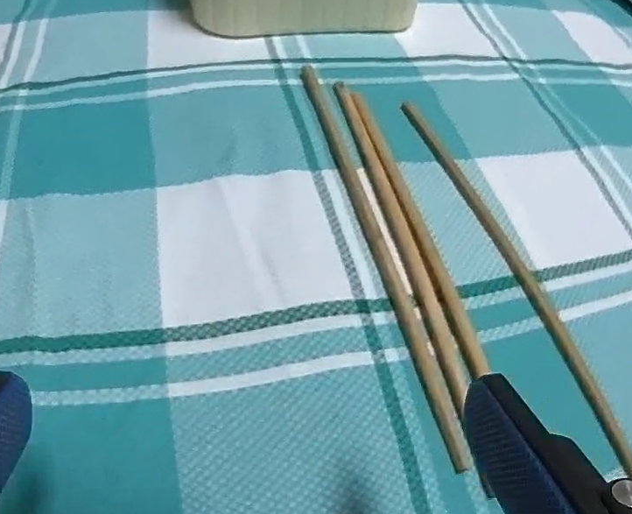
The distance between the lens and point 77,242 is 21 cm.
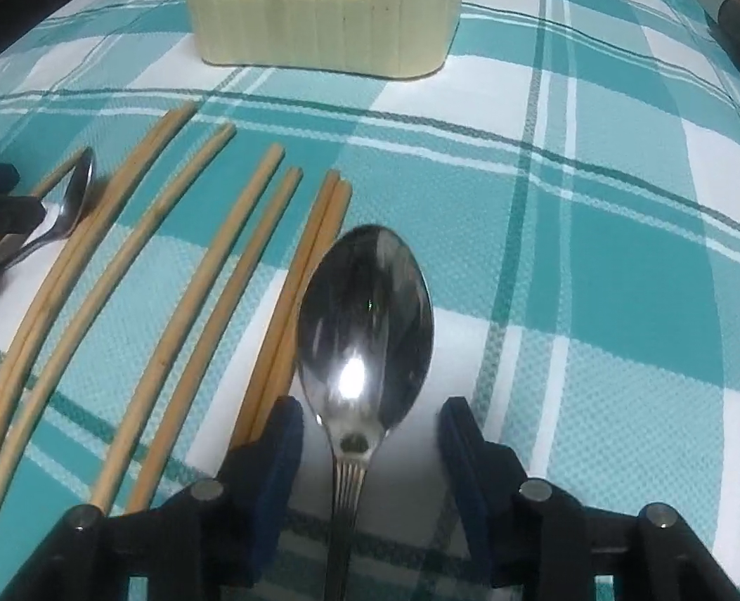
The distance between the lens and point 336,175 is 17 cm.
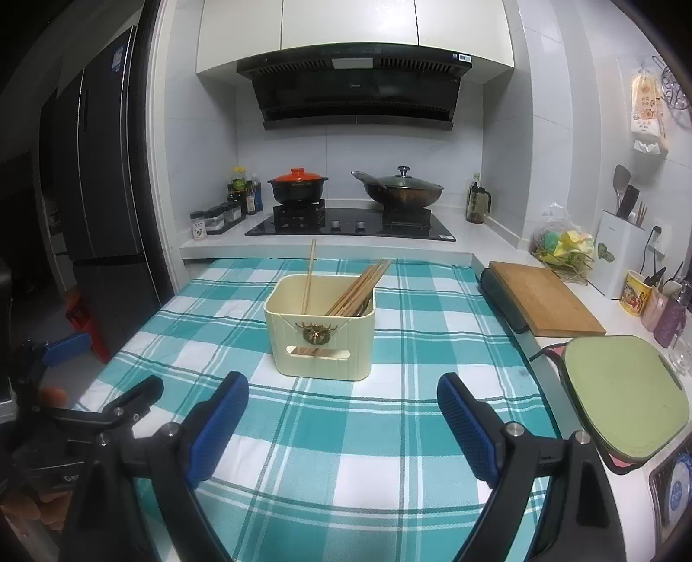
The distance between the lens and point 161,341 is 48 cm.
